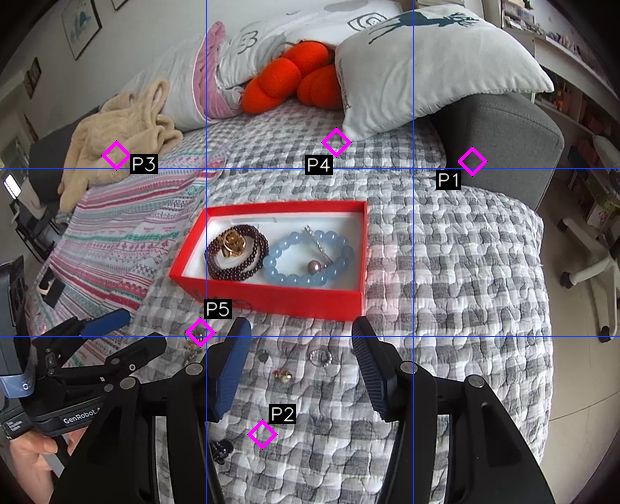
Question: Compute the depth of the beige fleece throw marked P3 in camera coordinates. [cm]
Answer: 62.7 centimetres

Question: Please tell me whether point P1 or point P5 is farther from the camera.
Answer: point P1

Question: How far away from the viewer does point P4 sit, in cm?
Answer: 42.0 centimetres

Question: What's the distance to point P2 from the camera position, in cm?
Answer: 15.9 centimetres

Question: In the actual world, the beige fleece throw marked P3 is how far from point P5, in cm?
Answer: 85.8 centimetres

